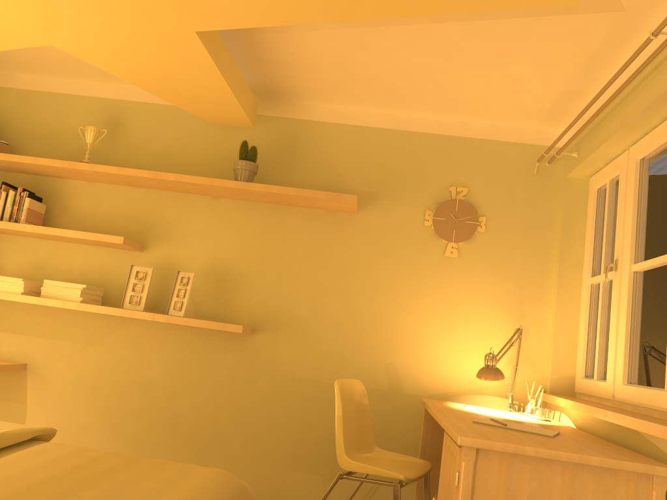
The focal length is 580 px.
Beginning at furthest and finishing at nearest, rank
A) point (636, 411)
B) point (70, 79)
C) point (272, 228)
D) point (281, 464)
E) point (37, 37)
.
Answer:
point (70, 79), point (272, 228), point (281, 464), point (37, 37), point (636, 411)

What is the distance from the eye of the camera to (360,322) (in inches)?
134

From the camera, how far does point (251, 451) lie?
332 centimetres

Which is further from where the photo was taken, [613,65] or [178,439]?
[178,439]

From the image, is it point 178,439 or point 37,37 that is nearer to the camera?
point 37,37

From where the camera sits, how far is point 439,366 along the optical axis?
333cm

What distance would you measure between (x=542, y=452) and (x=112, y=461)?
1.48m

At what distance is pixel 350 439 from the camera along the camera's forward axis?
2.82 m

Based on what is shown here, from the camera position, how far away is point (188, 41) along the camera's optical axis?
8.28 ft

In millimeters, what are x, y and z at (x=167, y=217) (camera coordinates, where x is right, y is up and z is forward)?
(-1032, 204, 3581)

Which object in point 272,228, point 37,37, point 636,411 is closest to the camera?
point 636,411

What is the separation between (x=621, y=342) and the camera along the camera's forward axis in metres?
2.67

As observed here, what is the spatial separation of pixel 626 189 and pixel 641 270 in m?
0.46

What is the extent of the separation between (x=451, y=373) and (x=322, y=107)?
5.90 ft

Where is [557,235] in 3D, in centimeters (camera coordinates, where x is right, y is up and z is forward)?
(133, 9, 341)

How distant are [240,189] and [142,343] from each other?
1.11 m

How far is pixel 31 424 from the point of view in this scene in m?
3.42

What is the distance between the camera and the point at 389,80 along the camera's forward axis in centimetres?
316

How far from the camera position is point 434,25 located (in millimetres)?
2577

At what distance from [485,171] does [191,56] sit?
1836 millimetres

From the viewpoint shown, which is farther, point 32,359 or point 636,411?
point 32,359

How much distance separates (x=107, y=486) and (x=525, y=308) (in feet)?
7.97

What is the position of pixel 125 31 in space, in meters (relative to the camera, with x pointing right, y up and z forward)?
(-0.90, 0.95, 2.51)
